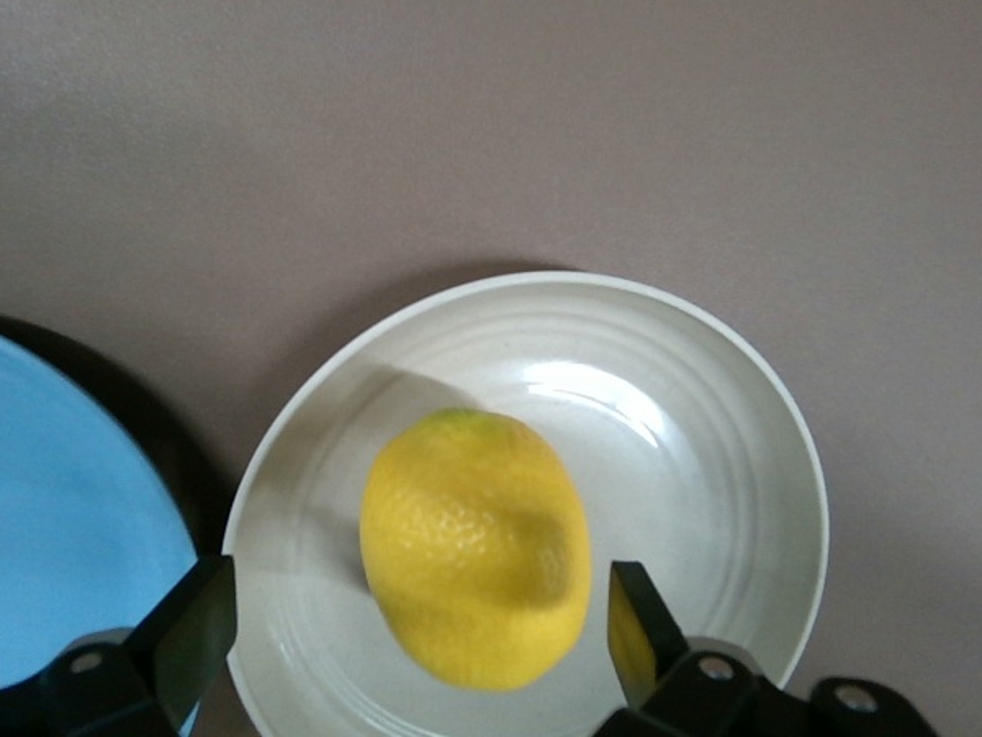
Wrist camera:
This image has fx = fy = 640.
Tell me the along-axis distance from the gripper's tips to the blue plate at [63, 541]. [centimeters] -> 2.1
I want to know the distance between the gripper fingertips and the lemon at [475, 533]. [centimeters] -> 2.8
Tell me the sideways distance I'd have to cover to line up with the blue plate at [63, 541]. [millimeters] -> 108 to the left
